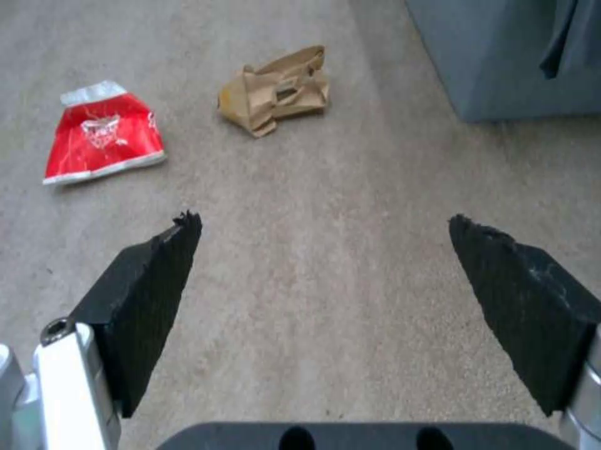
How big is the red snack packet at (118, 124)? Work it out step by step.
Actual size ≈ 14.0 cm
Endpoints: (54, 140), (154, 116)
Apparent size = √((154 − 54)² + (140 − 116)²) = 103 px
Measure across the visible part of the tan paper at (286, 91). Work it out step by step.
Actual size ≈ 17.3 cm
Endpoints: (219, 111), (328, 79)
Apparent size = √((328 − 219)² + (111 − 79)²) = 114 px
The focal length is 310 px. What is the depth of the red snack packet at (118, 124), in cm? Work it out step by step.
Depth = focal length × actual size / apparent size = 310 × 14.0 / 103 = 42.1 cm
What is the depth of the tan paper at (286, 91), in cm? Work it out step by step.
Depth = focal length × actual size / apparent size = 310 × 17.3 / 114 = 47.0 cm
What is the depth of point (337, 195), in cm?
41.4
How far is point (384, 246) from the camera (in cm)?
37.5
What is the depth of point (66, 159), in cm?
41.9
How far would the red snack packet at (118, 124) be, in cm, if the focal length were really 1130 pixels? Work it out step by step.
Depth = focal length × actual size / apparent size = 1130 × 14.0 / 103 = 153.6 cm
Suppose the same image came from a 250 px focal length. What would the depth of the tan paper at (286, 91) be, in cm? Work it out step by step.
Depth = focal length × actual size / apparent size = 250 × 17.3 / 114 = 37.9 cm
